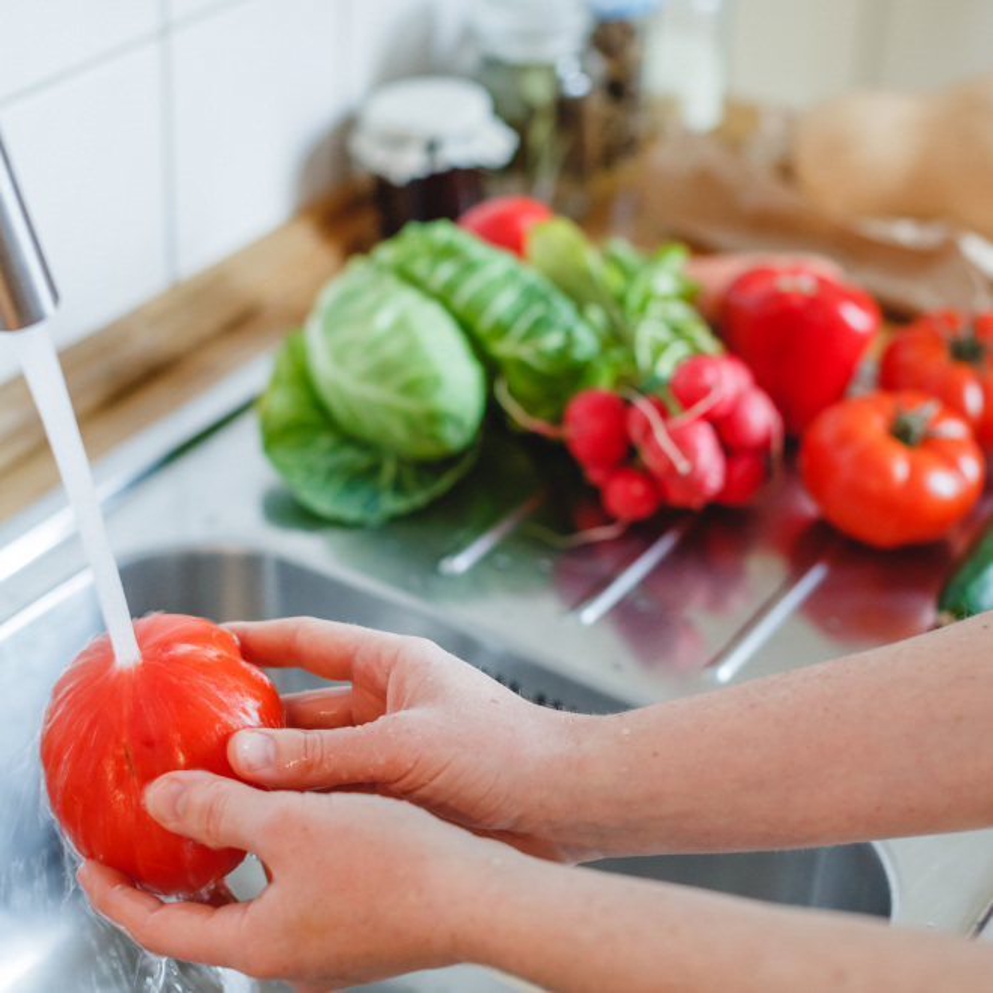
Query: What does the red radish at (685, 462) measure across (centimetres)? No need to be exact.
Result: 3 centimetres.
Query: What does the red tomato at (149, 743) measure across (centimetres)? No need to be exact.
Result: 9 centimetres.
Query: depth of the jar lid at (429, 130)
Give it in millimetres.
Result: 1025 millimetres.
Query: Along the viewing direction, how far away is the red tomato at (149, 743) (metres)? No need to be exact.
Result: 0.62 metres.
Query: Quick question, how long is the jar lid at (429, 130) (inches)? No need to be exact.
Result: 3 inches.
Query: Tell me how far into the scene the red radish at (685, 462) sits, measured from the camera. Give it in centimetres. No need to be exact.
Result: 85 centimetres.
